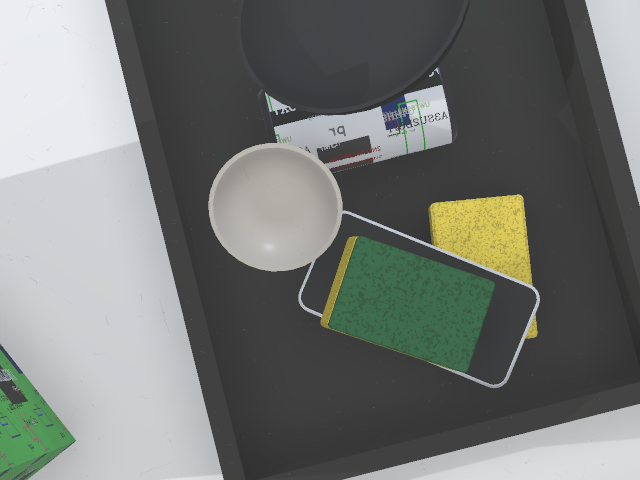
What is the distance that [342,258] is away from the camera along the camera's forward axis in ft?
3.54

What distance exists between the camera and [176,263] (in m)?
1.07

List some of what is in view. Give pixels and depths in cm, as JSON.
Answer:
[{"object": "bowl", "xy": [275, 207], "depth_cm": 109.2}]

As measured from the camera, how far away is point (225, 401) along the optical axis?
106.2 centimetres

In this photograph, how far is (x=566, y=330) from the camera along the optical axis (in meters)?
1.14

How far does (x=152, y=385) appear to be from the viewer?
1.14 m

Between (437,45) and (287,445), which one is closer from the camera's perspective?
(437,45)

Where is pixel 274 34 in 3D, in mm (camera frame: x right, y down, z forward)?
(-30, -136, 1103)

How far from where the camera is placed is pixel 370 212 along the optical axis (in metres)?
1.14

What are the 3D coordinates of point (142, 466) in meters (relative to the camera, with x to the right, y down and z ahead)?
(-0.120, 0.154, 1.133)

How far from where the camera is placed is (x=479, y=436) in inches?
41.75

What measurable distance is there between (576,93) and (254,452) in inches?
12.74

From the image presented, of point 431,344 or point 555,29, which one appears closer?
point 431,344

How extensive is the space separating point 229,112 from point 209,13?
0.07m

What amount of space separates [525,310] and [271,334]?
0.17m

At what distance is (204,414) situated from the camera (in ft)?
3.73

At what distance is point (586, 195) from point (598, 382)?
5.02 inches
